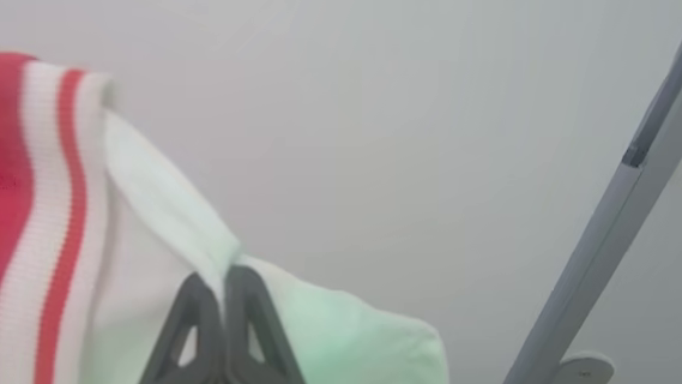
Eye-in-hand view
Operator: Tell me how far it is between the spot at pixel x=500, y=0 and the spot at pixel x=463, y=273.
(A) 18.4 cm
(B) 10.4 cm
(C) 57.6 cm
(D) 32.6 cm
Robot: A
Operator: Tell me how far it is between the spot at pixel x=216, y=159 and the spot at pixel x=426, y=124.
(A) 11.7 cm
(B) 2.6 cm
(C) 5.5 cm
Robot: A
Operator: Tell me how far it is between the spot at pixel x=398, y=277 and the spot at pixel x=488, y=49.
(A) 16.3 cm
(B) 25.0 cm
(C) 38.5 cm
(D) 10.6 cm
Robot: A
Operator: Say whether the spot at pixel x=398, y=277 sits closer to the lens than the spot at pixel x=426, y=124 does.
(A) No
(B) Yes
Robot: A
